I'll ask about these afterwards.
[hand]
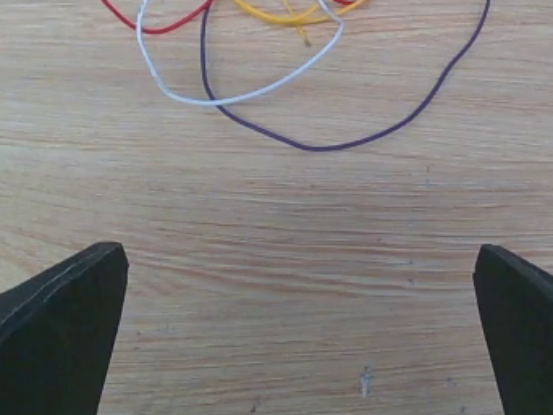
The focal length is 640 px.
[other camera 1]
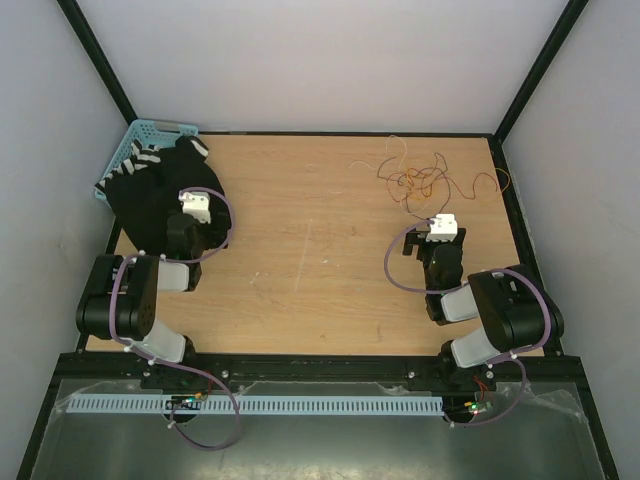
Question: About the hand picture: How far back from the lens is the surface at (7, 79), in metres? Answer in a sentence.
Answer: The depth of the surface at (7, 79) is 0.261 m.

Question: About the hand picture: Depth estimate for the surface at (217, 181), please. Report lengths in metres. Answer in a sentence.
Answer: Looking through the camera, the surface at (217, 181) is about 0.241 m away.

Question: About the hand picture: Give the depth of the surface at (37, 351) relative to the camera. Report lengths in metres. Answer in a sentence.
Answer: The surface at (37, 351) has a depth from the camera of 0.107 m.

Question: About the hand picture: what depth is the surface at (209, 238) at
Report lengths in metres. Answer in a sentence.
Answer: The camera is separated from the surface at (209, 238) by 0.230 m.

